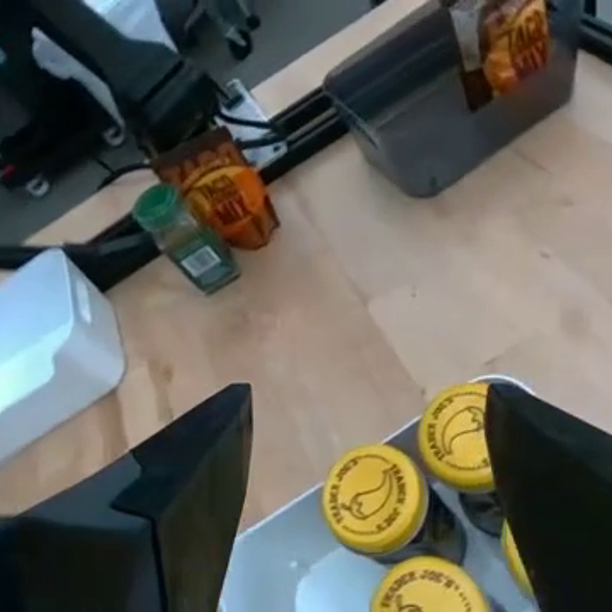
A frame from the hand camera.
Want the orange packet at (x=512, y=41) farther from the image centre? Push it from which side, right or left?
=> left
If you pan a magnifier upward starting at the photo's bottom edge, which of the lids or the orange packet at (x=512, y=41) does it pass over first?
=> the lids
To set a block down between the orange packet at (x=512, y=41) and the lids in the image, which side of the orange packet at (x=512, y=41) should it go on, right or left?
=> left
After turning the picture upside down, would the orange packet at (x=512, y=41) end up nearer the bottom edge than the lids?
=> yes
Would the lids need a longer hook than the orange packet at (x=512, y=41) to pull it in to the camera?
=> no
